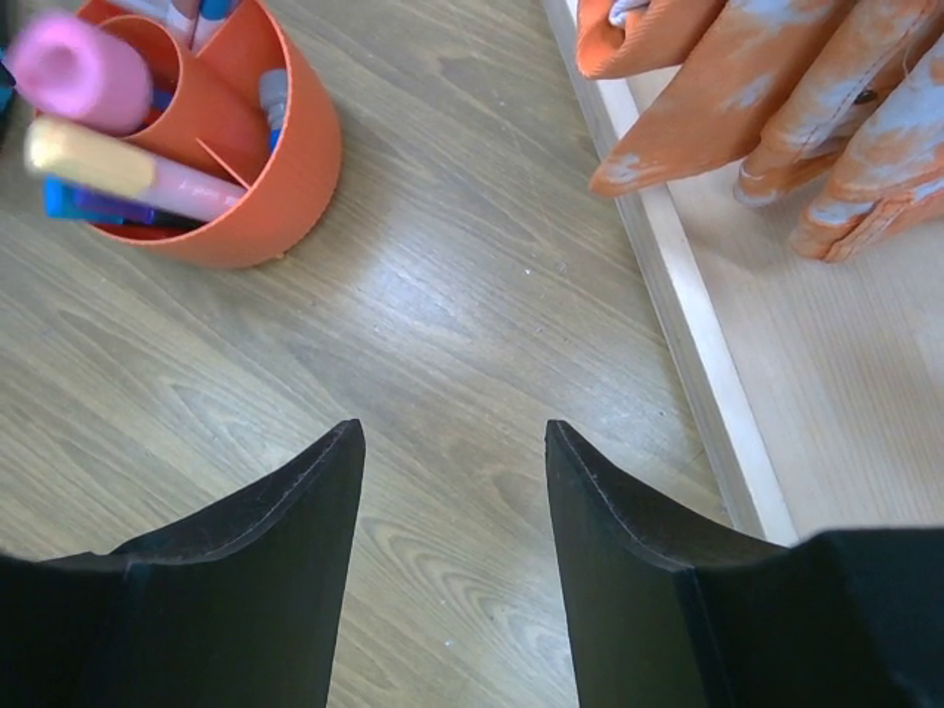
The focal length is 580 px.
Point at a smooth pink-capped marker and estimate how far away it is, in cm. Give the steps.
Pixel: (77, 73)
Edges: (61, 115), (101, 31)
Size in the image = sqrt((101 - 61)^2 + (115 - 31)^2) = 93 px
True size: about 4.0 cm
Depth = focal length * true size / size in the image = 580 * 4.0 / 93 = 24.9 cm
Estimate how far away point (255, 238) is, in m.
0.32
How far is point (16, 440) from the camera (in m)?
0.39
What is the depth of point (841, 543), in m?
0.03
